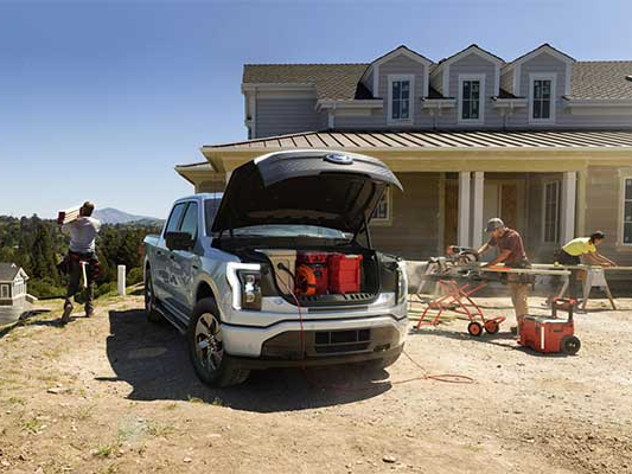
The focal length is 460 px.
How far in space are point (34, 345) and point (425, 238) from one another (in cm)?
1060

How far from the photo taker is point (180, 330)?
5.03 m

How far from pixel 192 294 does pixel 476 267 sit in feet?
13.0

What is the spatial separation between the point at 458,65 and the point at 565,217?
6.52 metres

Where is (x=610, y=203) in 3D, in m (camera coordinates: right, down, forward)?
(7.55, -0.87, 11.67)

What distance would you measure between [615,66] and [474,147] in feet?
38.2

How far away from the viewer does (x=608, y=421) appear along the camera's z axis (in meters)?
3.53

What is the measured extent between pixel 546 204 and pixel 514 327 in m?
8.46

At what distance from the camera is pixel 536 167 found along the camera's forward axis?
37.3 feet

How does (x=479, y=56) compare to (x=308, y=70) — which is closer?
(x=479, y=56)

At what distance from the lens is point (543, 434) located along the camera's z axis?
3.27 metres

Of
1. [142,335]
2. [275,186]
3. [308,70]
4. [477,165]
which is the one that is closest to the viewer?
[275,186]

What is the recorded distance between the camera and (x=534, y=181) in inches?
560

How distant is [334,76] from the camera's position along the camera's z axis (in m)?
17.6

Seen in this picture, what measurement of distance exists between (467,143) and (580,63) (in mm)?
10397

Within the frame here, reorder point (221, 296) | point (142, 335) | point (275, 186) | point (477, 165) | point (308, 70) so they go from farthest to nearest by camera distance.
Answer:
point (308, 70) → point (477, 165) → point (142, 335) → point (275, 186) → point (221, 296)

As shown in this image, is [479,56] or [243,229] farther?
[479,56]

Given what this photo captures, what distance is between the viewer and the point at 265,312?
3814mm

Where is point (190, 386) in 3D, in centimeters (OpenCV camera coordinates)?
(-116, 139, 426)

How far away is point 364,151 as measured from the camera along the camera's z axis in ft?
36.6

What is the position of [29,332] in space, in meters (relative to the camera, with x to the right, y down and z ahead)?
(-3.82, 1.27, 6.13)

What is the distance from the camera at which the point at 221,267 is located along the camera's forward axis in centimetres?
402

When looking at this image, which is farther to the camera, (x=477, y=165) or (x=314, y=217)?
(x=477, y=165)
